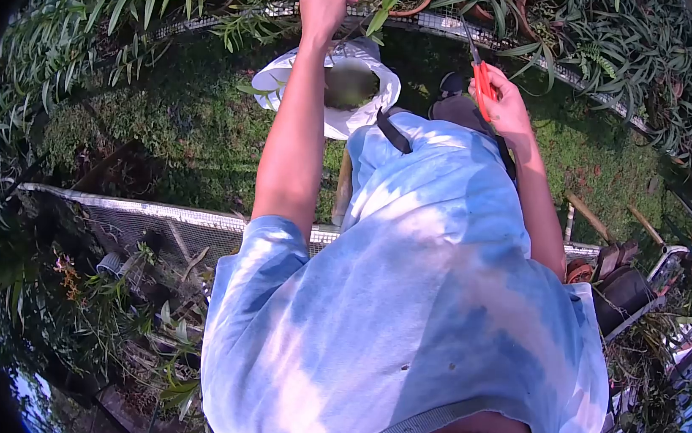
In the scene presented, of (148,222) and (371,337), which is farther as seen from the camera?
(148,222)

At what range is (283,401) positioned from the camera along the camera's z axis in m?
0.153

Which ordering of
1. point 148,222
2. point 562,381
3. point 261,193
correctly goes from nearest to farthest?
point 562,381
point 261,193
point 148,222

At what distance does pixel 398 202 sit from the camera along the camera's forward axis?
1.001 ft

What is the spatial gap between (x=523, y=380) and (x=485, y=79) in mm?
416

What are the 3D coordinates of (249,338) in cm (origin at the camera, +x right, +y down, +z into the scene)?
(-7.7, 9.7, 18.0)

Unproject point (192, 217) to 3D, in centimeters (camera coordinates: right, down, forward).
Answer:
(-51.5, 0.8, 76.6)

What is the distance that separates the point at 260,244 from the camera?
0.878ft

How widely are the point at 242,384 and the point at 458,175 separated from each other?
325mm

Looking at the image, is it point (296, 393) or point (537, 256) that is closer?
point (296, 393)

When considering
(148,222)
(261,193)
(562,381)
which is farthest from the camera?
(148,222)

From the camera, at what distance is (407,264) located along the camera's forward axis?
0.218 meters

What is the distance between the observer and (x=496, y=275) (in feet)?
0.654

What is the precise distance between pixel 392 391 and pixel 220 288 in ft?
0.747

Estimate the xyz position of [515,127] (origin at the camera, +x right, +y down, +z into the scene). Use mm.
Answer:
(259, -135, 321)

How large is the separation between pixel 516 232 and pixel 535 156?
145 millimetres

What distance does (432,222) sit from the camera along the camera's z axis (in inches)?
10.57

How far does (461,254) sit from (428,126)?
0.970 ft

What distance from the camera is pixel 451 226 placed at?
0.263 meters

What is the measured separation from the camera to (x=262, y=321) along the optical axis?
195 mm

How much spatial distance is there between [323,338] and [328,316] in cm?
2.1

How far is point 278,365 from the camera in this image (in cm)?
17.3
